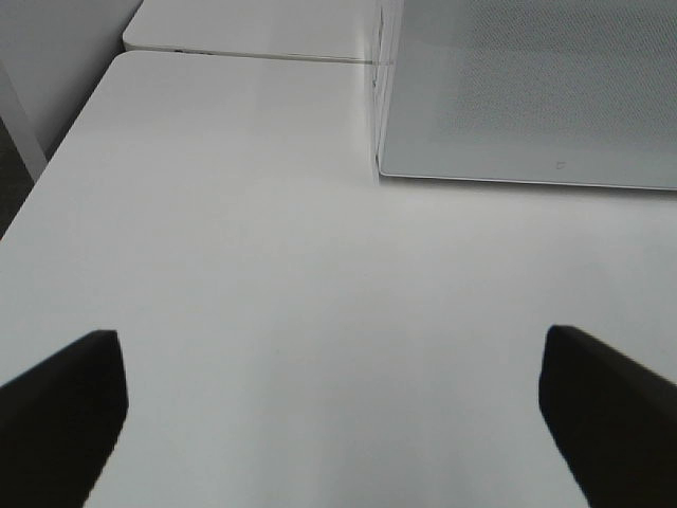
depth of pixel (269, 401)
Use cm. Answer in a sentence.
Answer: Pixel (269, 401) appears at a camera distance of 36.7cm.
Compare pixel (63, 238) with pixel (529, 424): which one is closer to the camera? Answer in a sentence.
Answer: Checking pixel (63, 238) against pixel (529, 424), the one with less depth is pixel (529, 424).
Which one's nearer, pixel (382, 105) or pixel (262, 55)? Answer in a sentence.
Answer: Of pixel (382, 105) and pixel (262, 55), the one in front from the camera's view is pixel (382, 105).
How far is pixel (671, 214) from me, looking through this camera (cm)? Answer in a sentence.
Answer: The picture puts pixel (671, 214) at a depth of 49.8cm.
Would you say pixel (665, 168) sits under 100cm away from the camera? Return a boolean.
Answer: True
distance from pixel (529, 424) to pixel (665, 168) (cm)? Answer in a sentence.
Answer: The 3D distance between pixel (529, 424) and pixel (665, 168) comes to 28.8cm.
